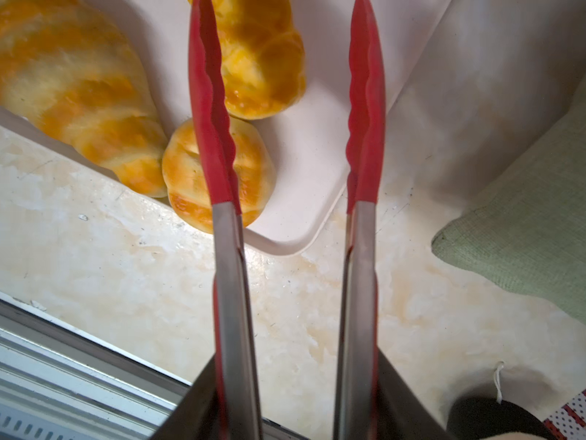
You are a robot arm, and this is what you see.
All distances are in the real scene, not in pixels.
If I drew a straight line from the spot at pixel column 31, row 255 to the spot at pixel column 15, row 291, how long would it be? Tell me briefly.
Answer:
Best guess: 4.2 cm.
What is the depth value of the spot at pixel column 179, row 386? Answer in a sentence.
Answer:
That's 27.6 cm.
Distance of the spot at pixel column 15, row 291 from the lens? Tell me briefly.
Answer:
Maybe 22.8 cm.
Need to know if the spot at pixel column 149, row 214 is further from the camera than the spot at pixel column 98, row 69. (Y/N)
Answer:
Y
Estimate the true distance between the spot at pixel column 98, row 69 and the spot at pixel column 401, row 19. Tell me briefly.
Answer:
Close to 20.1 cm.
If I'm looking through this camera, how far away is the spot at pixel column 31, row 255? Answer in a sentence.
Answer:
The camera is 21.7 cm from the spot at pixel column 31, row 255.
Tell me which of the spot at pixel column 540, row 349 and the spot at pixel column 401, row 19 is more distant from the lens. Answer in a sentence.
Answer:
I'd go with the spot at pixel column 540, row 349.
